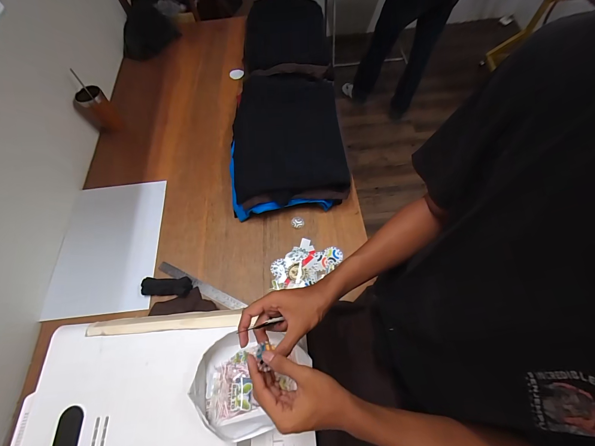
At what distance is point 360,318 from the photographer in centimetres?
69.0

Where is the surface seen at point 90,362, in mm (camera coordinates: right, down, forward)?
(-391, 263, 522)

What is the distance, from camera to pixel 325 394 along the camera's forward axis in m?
0.341

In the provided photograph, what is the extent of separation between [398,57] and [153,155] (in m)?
2.041

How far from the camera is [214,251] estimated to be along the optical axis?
799 millimetres

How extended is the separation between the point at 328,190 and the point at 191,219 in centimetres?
42.7

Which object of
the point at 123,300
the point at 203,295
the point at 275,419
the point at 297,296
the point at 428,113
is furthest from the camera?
the point at 428,113

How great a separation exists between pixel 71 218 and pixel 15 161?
21.9 cm

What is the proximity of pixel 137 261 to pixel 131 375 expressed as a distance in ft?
1.648

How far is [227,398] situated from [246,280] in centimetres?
31.5

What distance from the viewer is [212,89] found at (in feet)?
3.401

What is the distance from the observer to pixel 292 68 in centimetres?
105.8

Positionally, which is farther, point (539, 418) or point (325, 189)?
point (325, 189)

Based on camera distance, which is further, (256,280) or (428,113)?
(428,113)

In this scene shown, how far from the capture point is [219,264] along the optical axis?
0.782 metres

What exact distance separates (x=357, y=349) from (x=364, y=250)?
33.6cm

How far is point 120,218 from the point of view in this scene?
90.2 cm

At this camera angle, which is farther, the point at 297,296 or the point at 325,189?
the point at 325,189

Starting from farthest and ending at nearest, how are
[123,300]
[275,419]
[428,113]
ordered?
[428,113] > [123,300] > [275,419]

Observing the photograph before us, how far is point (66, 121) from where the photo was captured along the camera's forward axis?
3.016ft

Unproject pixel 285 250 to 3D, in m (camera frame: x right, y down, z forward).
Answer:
(-0.033, 0.079, 0.808)

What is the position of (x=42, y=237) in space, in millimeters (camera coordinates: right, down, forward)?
(-738, 43, 799)

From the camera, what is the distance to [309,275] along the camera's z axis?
2.462 feet
